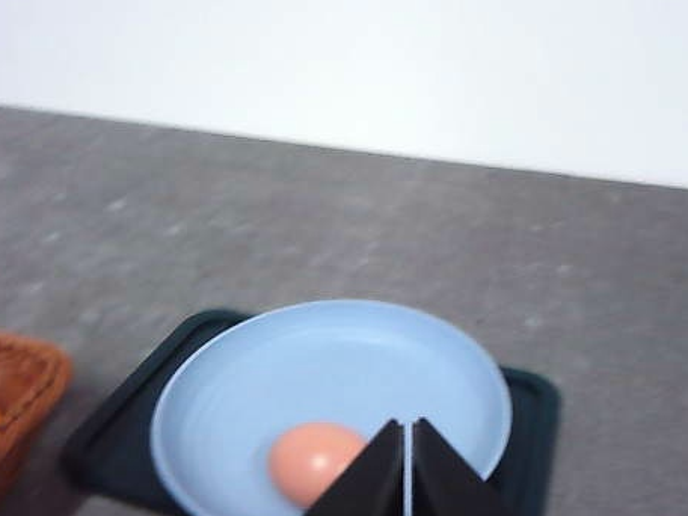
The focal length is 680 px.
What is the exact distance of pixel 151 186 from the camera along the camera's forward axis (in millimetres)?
712

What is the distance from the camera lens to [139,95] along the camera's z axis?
2.778ft

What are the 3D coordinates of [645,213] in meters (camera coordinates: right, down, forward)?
(0.295, -0.044, 0.649)

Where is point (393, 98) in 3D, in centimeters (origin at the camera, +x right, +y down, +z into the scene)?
(5.4, -17.4, 74.8)

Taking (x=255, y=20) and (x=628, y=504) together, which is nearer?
(x=628, y=504)

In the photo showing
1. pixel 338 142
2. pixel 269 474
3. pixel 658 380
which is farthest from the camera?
pixel 338 142

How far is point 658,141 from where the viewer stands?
26.74 inches

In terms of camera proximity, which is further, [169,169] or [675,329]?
[169,169]

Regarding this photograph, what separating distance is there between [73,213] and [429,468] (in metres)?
0.627

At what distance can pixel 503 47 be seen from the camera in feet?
2.239

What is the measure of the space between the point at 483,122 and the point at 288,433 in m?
0.476

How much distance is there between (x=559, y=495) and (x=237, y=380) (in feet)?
0.665

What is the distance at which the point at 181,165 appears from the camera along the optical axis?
2.481 feet

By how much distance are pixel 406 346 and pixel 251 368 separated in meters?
0.101

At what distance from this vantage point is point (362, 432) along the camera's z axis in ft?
1.320

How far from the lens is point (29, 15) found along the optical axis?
0.838m

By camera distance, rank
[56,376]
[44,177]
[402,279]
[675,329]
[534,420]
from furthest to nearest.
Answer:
[44,177] → [402,279] → [675,329] → [534,420] → [56,376]

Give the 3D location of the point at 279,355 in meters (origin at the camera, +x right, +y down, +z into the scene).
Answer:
(-0.042, 0.064, 0.449)

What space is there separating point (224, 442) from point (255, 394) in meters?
0.041

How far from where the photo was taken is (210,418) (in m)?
0.406

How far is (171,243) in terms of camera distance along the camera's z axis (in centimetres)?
61.3

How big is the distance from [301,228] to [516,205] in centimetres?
21.4
